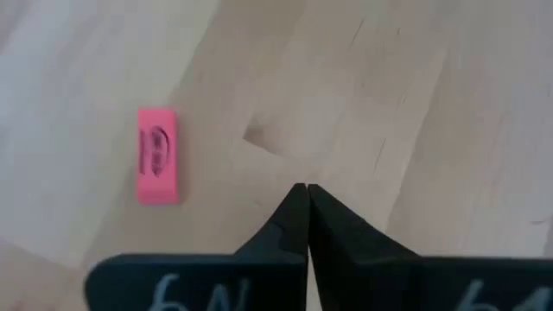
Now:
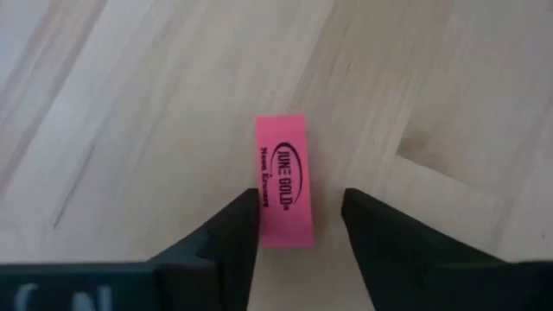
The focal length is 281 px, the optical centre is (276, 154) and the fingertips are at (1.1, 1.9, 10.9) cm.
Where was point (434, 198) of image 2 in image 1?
[265, 168]
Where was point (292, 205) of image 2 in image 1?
[161, 173]
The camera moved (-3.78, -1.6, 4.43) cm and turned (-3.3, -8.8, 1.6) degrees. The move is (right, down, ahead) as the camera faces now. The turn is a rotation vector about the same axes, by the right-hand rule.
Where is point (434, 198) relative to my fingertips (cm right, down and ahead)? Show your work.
Match in image 1: (265, 168)
Lens distortion: small
Corrected for the turn = (265, 168) rotated by (3.3, 8.8, -1.6) degrees = (308, 152)
Disparity in x = 308 - 434 = -126 px
Pixels from centre = 308 - 276 = 32 px
Depth = (focal length * move right - pixels from centre * move ahead) / disparity = (281 * (-3.78) - 32 * 4.43) / (-126) = (-1062.18 - 141.76) / (-126) = -1203.94 / (-126) = 9.6 cm
Right of the camera = (x - centre x) * depth / focal length = (434 - 276) * 9.6 / 281 = 5.4 cm
Down from the camera = (y - centre y) * depth / focal length = (198 - 154) * 9.6 / 281 = 1.5 cm
Offset = (right, down, depth) - fingertips = (5.4, 1.5, 9.6) - (1.1, 1.9, 10.9) = (4.3, -0.4, -1.3) cm
Between the fingers? maybe
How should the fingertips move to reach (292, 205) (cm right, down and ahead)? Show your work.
Match in image 1: (161, 173)
Lens distortion: small
Corrected for the turn = (161, 173) rotated by (3.3, 8.8, -1.6) degrees = (209, 159)
Disparity in x = 209 - 292 = -83 px
Pixels from centre = 209 - 276 = -67 px
Depth = (focal length * move right - pixels from centre * move ahead) / disparity = (281 * (-3.78) - (-67) * 4.43) / (-83) = (-1062.18 - (-296.81)) / (-83) = -765.37 / (-83) = 9.2 cm
Right of the camera = (x - centre x) * depth / focal length = (292 - 276) * 9.2 / 281 = 0.5 cm
Down from the camera = (y - centre y) * depth / focal length = (205 - 154) * 9.2 / 281 = 1.7 cm
Offset = (right, down, depth) - fingertips = (0.5, 1.7, 9.2) - (1.1, 1.9, 10.9) = (-0.6, -0.2, -1.7) cm
Between the fingers? yes
